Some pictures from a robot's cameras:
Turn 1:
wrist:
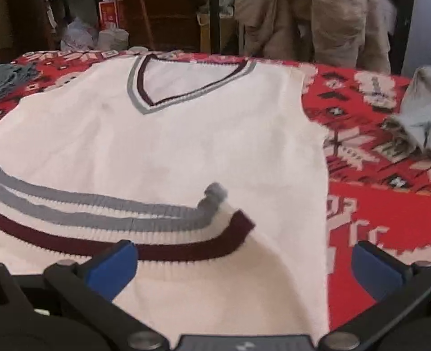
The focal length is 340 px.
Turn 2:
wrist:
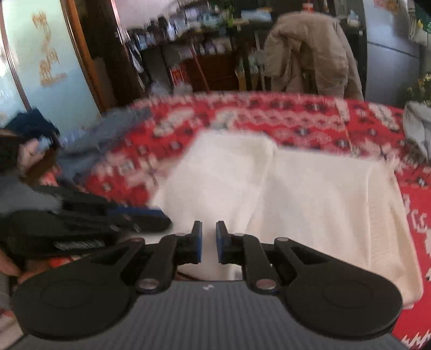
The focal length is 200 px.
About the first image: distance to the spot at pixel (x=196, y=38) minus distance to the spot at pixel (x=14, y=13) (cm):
-38
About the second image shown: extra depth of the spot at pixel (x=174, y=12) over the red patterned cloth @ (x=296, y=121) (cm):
127
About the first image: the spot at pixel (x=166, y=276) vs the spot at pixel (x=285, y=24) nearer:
spot at pixel (x=166, y=276)
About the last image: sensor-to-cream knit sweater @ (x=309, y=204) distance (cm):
18
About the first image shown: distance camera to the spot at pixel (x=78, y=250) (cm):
23
